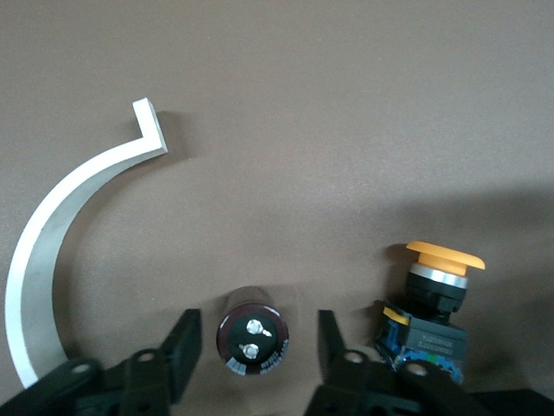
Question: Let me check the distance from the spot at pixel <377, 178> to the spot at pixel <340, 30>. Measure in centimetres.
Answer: 9 cm

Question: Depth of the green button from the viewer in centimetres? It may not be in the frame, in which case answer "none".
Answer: none

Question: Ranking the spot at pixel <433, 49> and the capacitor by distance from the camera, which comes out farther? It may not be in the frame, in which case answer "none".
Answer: the spot at pixel <433, 49>

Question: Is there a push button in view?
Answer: yes

